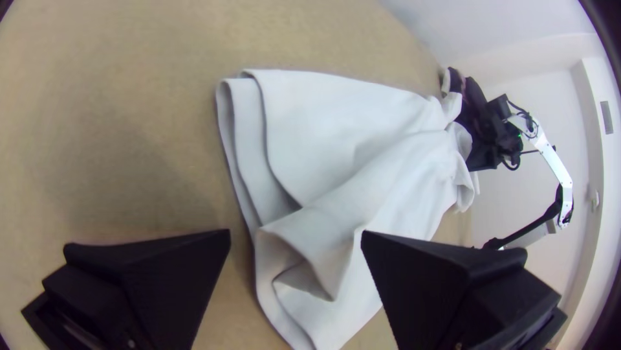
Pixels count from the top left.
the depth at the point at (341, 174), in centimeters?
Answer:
It's roughly 15.6 cm from the lens.
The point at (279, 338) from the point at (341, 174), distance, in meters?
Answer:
They're about 0.128 m apart.
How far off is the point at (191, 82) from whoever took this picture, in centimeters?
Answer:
Roughly 11.4 cm.
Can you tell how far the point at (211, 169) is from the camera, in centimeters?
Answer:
11.9 cm from the camera.
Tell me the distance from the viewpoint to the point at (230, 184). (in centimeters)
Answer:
That's 12.5 cm.
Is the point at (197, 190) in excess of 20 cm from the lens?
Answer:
no
